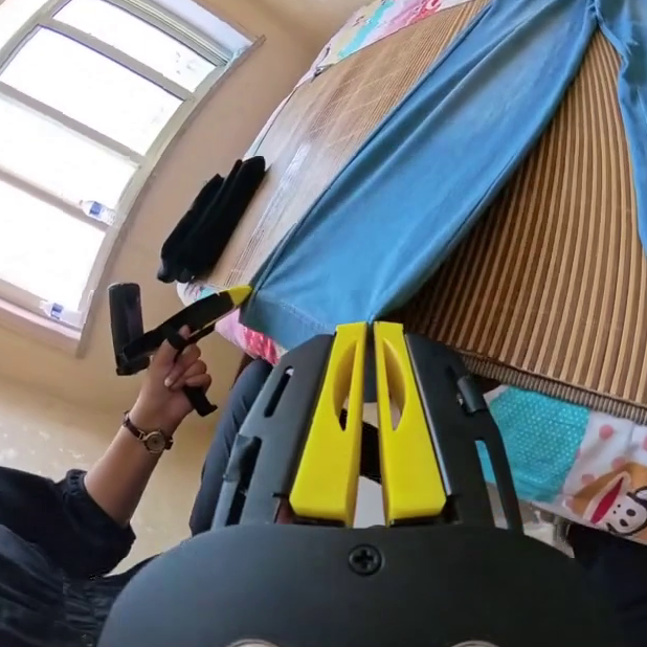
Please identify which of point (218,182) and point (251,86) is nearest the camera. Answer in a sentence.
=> It's point (218,182).
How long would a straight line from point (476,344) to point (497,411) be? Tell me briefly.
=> Just about 0.045 m.
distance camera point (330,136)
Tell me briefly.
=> 0.486 m.
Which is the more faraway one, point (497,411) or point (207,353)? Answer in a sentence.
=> That would be point (207,353).
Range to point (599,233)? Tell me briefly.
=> Roughly 0.133 m from the viewpoint.
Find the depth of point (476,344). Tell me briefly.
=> Roughly 0.171 m from the viewpoint.
